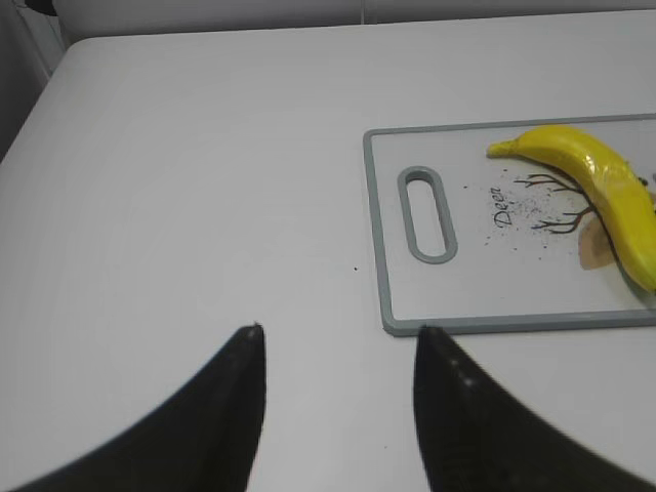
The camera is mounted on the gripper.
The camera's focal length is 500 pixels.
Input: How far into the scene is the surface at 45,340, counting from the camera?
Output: 380 mm
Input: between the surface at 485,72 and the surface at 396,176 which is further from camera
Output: The surface at 485,72
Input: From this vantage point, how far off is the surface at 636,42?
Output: 594 mm
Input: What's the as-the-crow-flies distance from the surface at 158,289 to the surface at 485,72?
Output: 419 mm
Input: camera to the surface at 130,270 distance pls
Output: 418 mm
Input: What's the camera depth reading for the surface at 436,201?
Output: 450 mm
